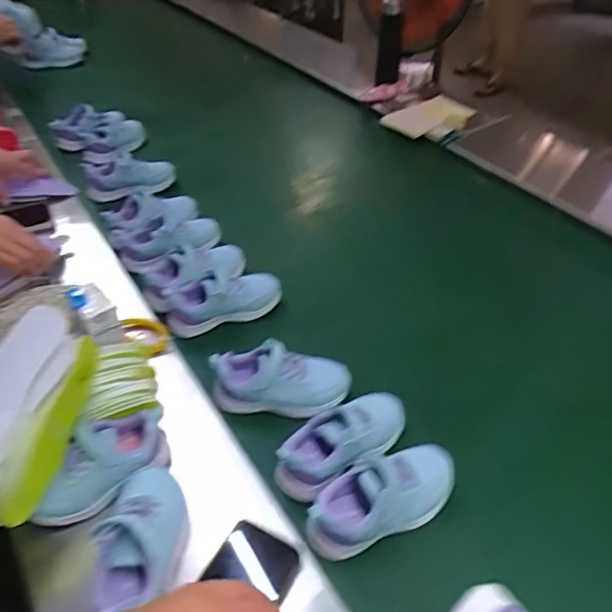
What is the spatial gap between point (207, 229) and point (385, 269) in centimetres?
74.6

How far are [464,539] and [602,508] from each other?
191 mm

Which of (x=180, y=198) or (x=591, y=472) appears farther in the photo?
(x=180, y=198)

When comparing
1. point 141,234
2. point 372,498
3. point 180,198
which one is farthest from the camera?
point 180,198

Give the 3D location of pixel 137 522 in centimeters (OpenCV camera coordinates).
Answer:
(-15.6, 20.0, 49.3)

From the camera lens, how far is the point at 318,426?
618 millimetres

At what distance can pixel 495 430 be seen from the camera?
75.5cm

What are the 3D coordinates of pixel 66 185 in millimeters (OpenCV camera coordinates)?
(-479, -242, 1067)

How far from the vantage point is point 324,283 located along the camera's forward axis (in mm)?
1564

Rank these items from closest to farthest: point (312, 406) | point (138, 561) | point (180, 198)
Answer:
point (138, 561) → point (312, 406) → point (180, 198)

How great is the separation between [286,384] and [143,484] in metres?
0.208

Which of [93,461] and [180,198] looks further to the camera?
[180,198]

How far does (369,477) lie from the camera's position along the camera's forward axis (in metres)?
0.555

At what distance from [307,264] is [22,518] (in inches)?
43.06

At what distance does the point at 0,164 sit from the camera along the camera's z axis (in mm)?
1004

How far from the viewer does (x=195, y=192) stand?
1086mm

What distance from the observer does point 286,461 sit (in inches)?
22.46

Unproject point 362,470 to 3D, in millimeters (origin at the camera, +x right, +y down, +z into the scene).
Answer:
(59, 173, 559)

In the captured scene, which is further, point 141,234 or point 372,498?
point 141,234

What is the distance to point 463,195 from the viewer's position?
144.1 centimetres

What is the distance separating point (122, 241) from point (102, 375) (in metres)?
0.363

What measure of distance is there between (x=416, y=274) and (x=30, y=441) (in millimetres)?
1219

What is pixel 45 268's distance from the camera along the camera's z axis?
32.10 inches
